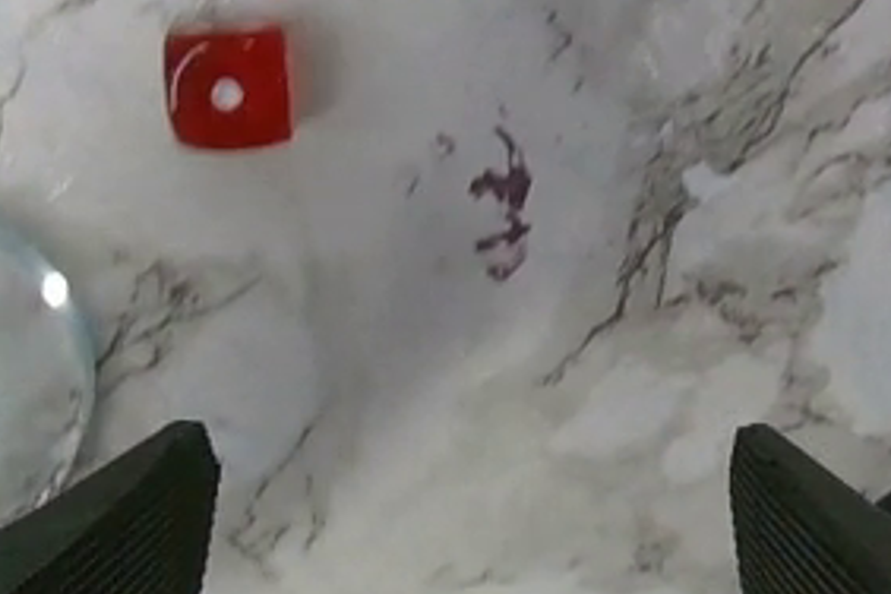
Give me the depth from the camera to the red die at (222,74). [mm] Depth: 178 mm.
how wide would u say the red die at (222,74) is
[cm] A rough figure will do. Close to 2 cm.
